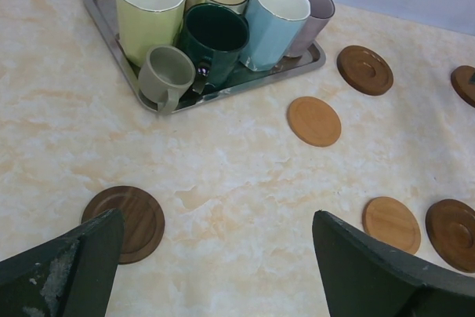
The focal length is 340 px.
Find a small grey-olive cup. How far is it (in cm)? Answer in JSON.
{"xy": [162, 85], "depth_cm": 40.7}
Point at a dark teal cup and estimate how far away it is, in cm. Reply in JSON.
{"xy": [222, 38], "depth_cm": 47.7}
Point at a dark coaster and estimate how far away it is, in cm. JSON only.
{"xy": [125, 198], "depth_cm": 38.8}
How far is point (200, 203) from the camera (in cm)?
41.5
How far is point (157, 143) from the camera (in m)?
0.437
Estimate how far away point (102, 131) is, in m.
0.424
